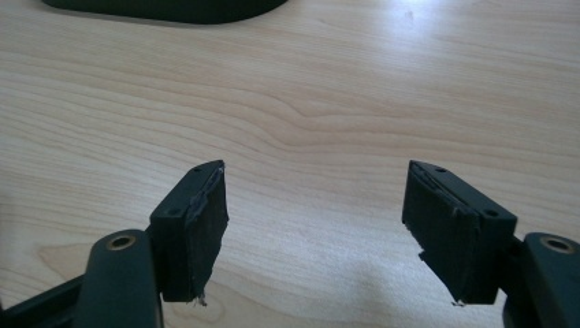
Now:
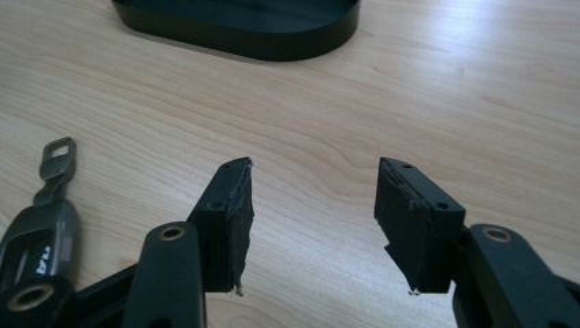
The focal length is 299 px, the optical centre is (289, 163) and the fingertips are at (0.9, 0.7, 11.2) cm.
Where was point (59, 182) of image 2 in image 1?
out of view
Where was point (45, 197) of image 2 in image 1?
out of view
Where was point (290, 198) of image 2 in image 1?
[236, 156]
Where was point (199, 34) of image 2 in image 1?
[127, 3]
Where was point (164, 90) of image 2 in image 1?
[91, 64]
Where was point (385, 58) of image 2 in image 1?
[330, 9]
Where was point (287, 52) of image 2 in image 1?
[228, 13]
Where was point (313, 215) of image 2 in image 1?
[265, 169]
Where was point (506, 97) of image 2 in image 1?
[457, 34]
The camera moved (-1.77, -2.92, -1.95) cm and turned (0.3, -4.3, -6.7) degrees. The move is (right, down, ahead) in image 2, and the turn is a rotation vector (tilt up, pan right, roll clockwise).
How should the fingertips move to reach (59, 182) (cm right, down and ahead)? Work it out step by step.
Same point in image 1: out of view, so can't triangulate
Depth by eye: about 20.2 cm
Right of the camera: about -15.7 cm
Down from the camera: about 1.3 cm
From the fingertips = (right, down, depth) - fingertips = (-15.7, 1.3, 20.2) - (0.9, 0.7, 11.2) = (-16.6, 0.6, 9.0) cm
Between the fingers? no
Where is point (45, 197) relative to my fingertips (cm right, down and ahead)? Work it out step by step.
Same point in image 1: out of view, so can't triangulate
Depth by eye: about 19.0 cm
Right of the camera: about -15.7 cm
Down from the camera: about 2.2 cm
From the fingertips = (right, down, depth) - fingertips = (-15.7, 2.2, 19.0) - (0.9, 0.7, 11.2) = (-16.6, 1.5, 7.8) cm
Between the fingers? no
